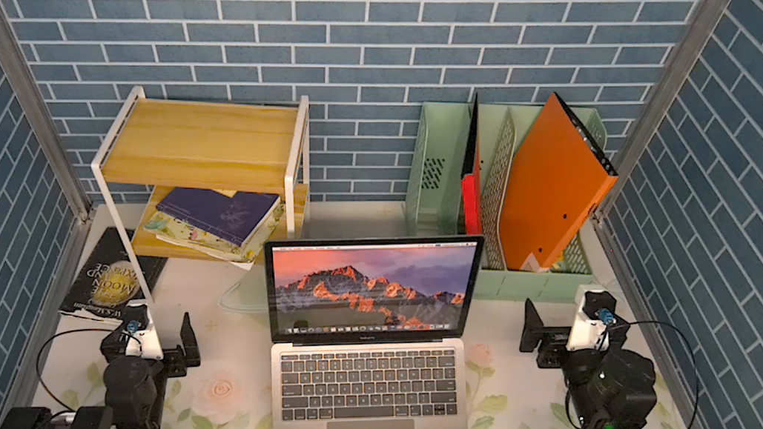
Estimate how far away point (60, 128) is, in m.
1.113
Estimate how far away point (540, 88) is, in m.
1.045
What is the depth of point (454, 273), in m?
0.780
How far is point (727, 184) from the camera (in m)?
0.892
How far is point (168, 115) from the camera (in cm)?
90.5
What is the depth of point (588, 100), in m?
1.065
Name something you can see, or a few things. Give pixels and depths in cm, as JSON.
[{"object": "patterned paper folder", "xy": [504, 144], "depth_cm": 106.0}, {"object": "orange file folder", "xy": [560, 170], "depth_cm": 85.1}]
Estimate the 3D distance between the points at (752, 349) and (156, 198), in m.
1.019
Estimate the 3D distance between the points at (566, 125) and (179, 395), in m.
0.810
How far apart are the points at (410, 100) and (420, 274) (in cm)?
43.3
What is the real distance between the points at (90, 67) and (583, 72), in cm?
91.7
